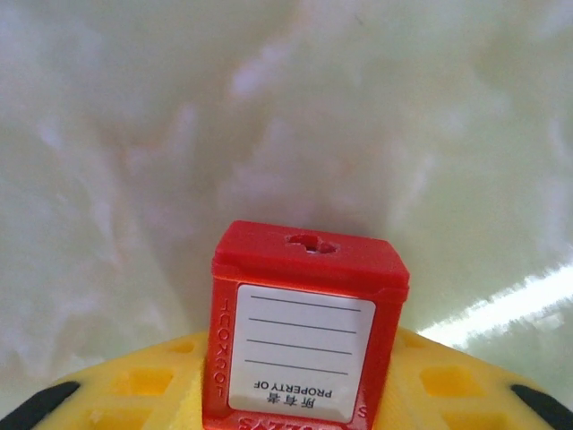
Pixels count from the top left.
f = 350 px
Quick one: depth of the red padlock @ (304,359), in cm? 7.1 centimetres
Quick one: depth of pixel (181,200), in cm? 8.7 centimetres
Quick one: depth of the keyhole @ (306,243), in cm? 7.8 centimetres
Quick one: depth of pixel (369,203), in cm? 8.6 centimetres
Quick one: depth of pixel (349,98), in cm? 8.0 centimetres
Quick one: depth of pixel (293,408), in cm? 7.5 centimetres
What is the true 3D distance from the red padlock @ (304,359) to the keyhole @ (306,243), in cm? 2.4 centimetres
